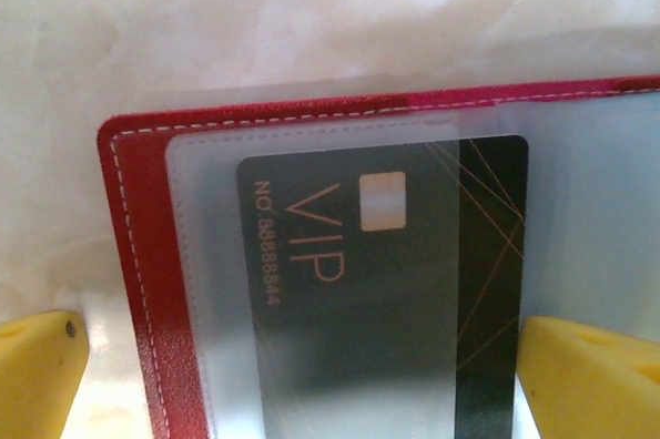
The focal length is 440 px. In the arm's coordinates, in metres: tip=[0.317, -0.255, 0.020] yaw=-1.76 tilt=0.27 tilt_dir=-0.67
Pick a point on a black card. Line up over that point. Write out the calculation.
Black card: pixel (385, 249)
Spot straight below the gripper: (301, 335)
Error right in the image ≈ 0.015 m
Error up in the image ≈ 0.021 m
Image right, in the arm's axes = (cos(yaw), sin(yaw)) = (cos(-1.76), sin(-1.76)) = (-0.188, -0.982)
Image up, in the arm's axes = (-sin(yaw), cos(yaw)) = (0.982, -0.188)
Move = error right * image right + error up * image up = 0.015 * (-0.188, -0.982) + 0.021 * (0.982, -0.188) = (0.018, -0.019) m
New position = tip + move = (0.317, -0.255) + (0.018, -0.019) = (0.335, -0.274) m
Length of the move = sqrt(0.018^2 + (-0.019)^2) = 0.026 m
Already lined up (within 0.02 m)? 0.026 >= 0.02, so no
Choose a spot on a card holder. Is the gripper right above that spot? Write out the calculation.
Card holder: pixel (180, 170)
Spot straight below the gripper: (301, 335)
Error right in the image ≈ -0.023 m
Error up in the image ≈ 0.037 m
Image right, in the arm's axes = (cos(yaw), sin(yaw)) = (cos(-1.76), sin(-1.76)) = (-0.188, -0.982)
Image up, in the arm's axes = (-sin(yaw), cos(yaw)) = (0.982, -0.188)
Move = error right * image right + error up * image up = -0.023 * (-0.188, -0.982) + 0.037 * (0.982, -0.188) = (0.041, 0.016) m
New position = tip + move = (0.317, -0.255) + (0.041, 0.016) = (0.358, -0.239) m
Length of the move = sqrt(0.041^2 + 0.016^2) = 0.044 m
Lined up (within 0.02 m)? 0.044 >= 0.02, so no
